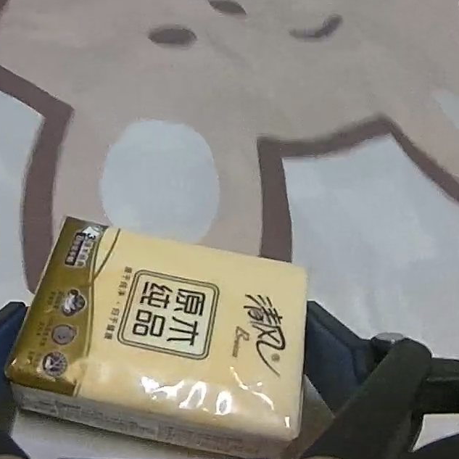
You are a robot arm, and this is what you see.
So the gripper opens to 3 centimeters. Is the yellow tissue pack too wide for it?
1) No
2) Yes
2
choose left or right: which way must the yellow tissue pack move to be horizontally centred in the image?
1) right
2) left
1
